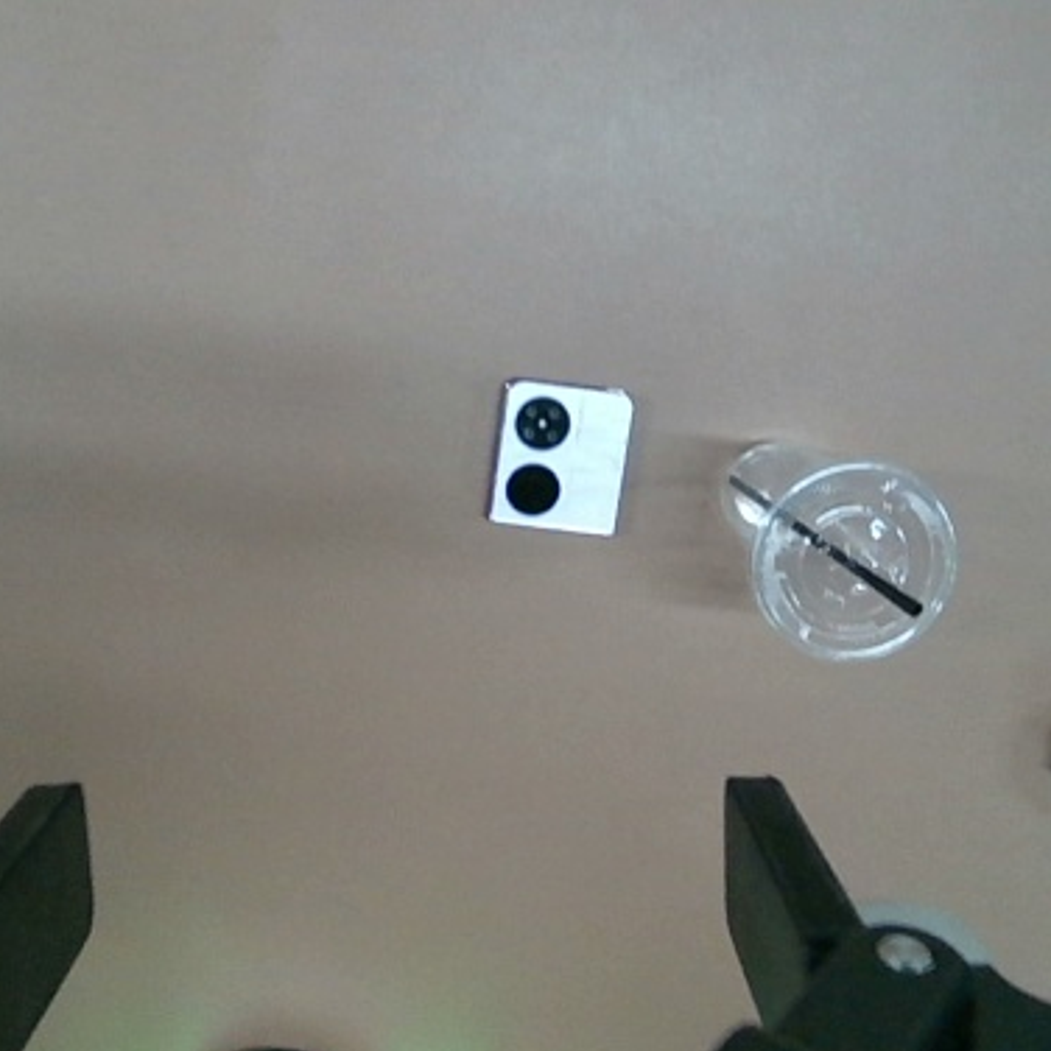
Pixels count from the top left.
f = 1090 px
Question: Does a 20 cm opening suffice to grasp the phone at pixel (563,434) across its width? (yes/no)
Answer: Yes.

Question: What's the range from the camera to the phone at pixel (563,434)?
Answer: 63.3 cm.

